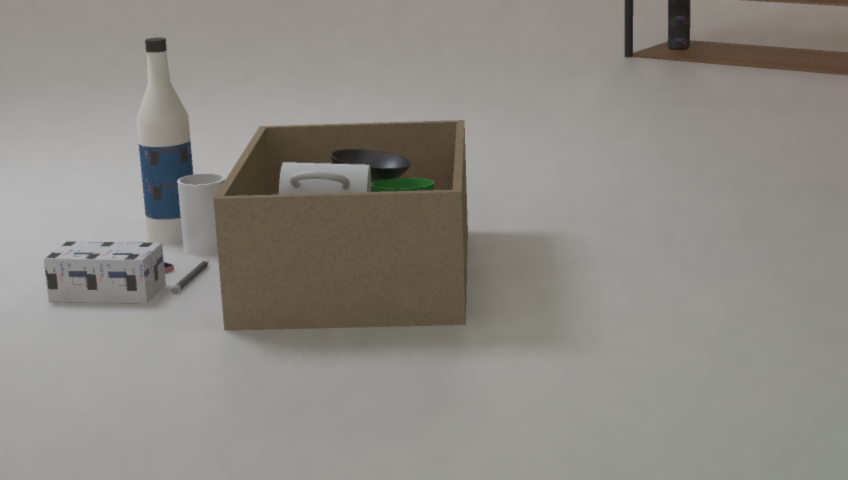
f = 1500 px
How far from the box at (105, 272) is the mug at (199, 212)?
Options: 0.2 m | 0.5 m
0.2 m
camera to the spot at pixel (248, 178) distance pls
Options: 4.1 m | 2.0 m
2.0 m
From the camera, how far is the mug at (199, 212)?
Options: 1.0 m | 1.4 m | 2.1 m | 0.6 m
2.1 m
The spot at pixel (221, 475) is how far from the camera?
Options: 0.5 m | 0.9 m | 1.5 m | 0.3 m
1.5 m
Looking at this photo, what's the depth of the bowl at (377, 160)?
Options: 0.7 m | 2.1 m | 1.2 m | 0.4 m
2.1 m
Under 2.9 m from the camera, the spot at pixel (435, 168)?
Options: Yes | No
Yes
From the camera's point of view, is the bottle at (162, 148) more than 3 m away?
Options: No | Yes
No
